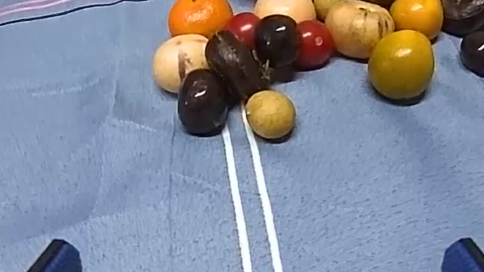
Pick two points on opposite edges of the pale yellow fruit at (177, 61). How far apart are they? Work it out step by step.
Physical span ≈ 4.0 cm
Edges: (155, 80), (206, 38)
Span in pixels = √((206 - 155)² + (80 - 38)²) = 66 px
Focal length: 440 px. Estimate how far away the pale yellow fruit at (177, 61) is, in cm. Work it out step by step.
Depth = focal length × physical span / span in pixels = 440 × 4.0 / 66 = 26.7 cm
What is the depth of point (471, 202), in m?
0.19
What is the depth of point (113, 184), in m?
0.22
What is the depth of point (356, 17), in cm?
26.4
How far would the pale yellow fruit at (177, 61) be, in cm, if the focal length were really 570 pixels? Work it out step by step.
Depth = focal length × physical span / span in pixels = 570 × 4.0 / 66 = 34.5 cm
